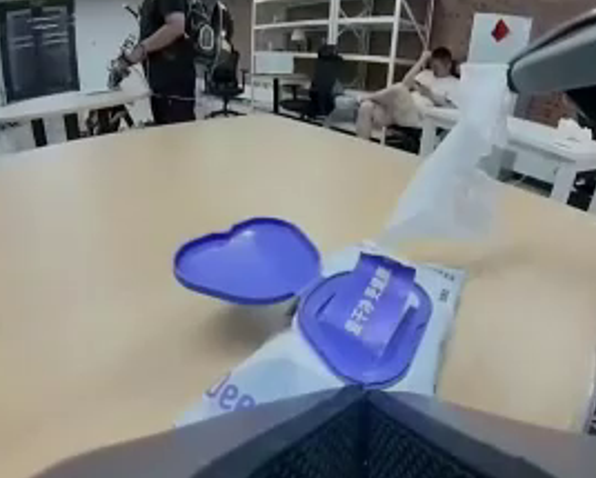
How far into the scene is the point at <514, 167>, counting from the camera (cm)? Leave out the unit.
314.9
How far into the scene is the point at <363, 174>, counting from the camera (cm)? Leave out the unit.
59.1
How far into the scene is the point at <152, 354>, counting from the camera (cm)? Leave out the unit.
24.3
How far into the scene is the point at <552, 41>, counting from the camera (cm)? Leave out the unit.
18.4
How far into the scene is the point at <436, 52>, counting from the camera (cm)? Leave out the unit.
280.5
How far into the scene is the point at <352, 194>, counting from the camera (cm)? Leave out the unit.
51.1
